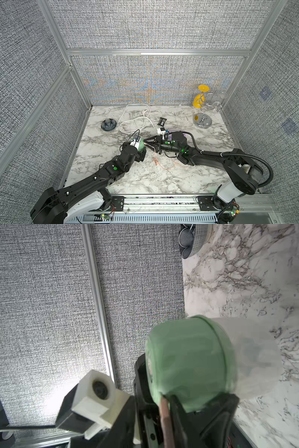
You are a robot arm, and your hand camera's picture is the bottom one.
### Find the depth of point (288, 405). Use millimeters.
It's 190 mm away.

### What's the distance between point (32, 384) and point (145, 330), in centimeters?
About 61.6 cm.

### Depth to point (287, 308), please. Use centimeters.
I'd estimate 17.3 cm.

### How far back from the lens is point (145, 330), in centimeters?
It's roughly 64.4 cm from the lens.

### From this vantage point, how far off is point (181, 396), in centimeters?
Approximately 9.1 cm.

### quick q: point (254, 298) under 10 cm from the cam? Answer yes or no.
No.

